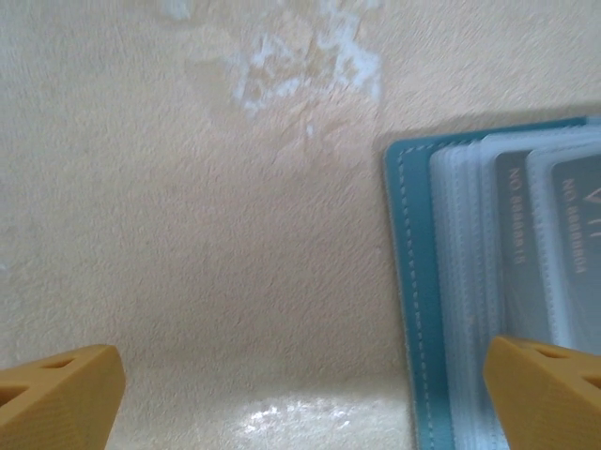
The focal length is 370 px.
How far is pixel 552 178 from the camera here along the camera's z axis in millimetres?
95

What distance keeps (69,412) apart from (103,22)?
3.86 inches

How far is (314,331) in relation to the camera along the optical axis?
10.7 cm

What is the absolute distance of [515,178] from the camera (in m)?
0.095

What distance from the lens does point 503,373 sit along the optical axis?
3.41 inches

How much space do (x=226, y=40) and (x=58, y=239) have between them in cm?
7.3

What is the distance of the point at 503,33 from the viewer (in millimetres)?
104

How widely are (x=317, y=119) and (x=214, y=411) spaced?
0.090 m

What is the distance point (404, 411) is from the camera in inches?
4.31

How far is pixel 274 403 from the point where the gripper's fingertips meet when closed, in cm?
2.5

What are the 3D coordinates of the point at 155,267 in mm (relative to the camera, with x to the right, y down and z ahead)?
(-40, 13, 104)

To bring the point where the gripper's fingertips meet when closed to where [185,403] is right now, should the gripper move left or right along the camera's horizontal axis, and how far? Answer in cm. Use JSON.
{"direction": "left", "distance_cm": 3.3}

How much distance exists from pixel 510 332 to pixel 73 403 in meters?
0.108

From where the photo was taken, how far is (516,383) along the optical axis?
0.269 ft

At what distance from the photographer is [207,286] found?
4.13 inches

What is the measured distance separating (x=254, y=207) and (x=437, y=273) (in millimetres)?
54

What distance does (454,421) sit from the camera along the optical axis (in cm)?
10.3

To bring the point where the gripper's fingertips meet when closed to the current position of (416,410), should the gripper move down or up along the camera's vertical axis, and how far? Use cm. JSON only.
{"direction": "down", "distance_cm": 2.1}

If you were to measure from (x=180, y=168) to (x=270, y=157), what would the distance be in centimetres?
2.5

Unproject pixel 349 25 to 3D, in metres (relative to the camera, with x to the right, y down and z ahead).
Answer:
(0.015, -0.056, 0.103)

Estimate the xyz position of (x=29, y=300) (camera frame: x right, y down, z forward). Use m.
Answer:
(-0.076, 0.022, 0.103)

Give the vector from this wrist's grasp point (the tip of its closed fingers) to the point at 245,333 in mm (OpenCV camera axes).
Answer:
(-16, -2, 12)
